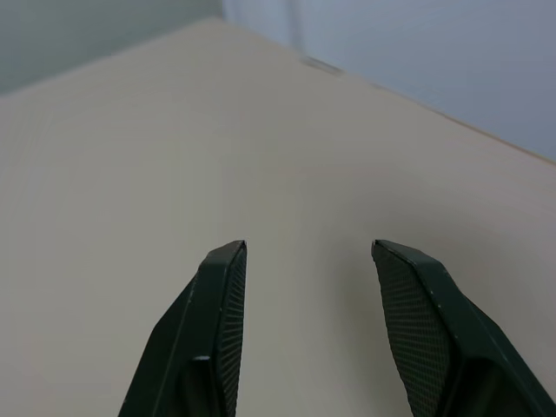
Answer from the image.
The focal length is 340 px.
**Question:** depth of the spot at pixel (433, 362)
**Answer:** It's about 2.6 in away.

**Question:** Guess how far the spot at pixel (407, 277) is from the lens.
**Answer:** That's 3.0 in.

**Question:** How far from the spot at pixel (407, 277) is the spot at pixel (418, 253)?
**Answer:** My estimate is 0.4 in.

